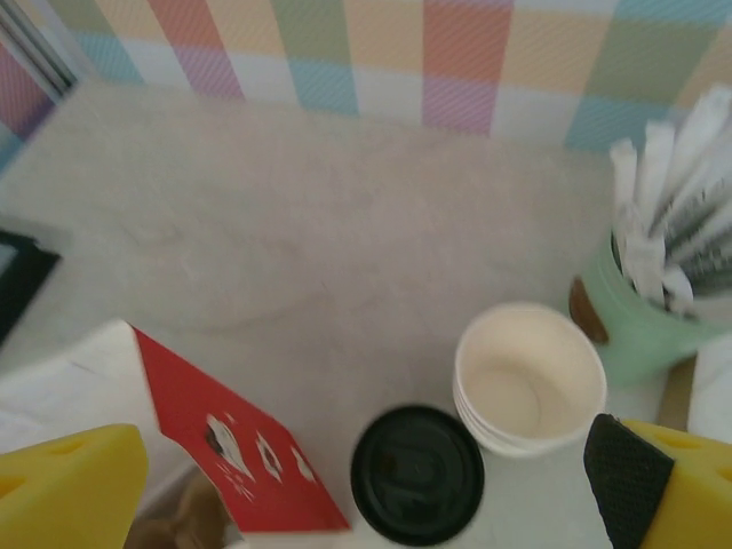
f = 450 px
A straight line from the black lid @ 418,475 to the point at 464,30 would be 42.4 centimeters long.
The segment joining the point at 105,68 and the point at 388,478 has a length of 73.1 centimeters.
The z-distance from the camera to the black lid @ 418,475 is 28.8 centimeters.
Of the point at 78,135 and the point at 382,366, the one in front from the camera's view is the point at 382,366.
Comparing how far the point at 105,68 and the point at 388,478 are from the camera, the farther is the point at 105,68.
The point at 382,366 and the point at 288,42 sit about 40.0 centimeters from each other.
